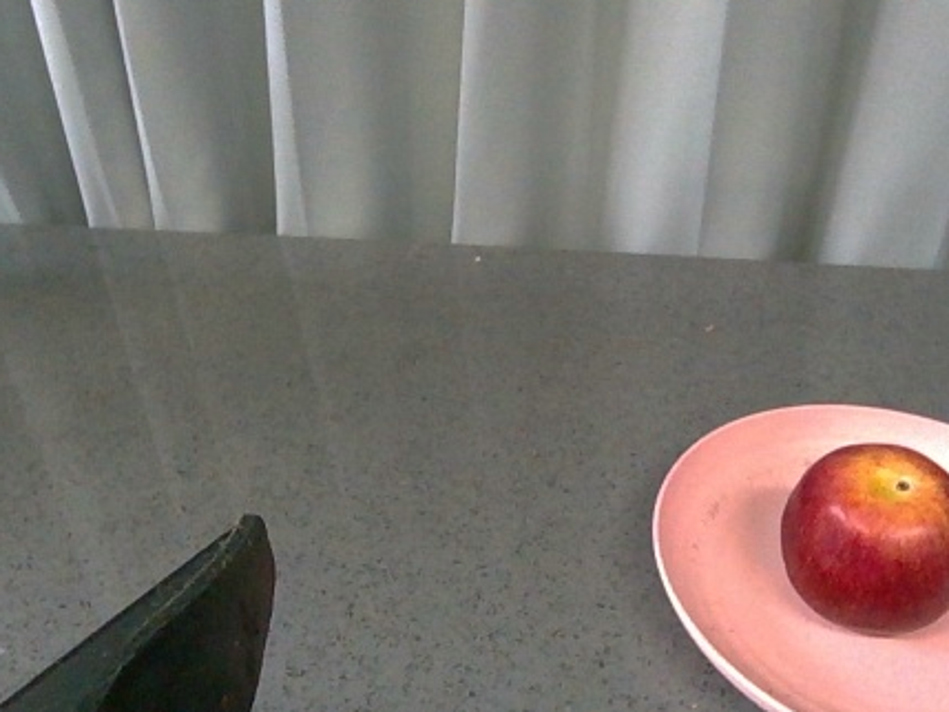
quick check: gripper to the left of the plate at 857,682?
A: No B: Yes
B: Yes
Which horizontal way, in image terms, does the apple at 877,520 need to be moved to align with the gripper?
A: right B: left
B: left
Image-space vertical direction of the apple at 877,520 relative to the plate at 857,682: up or down?
A: up B: down
A: up
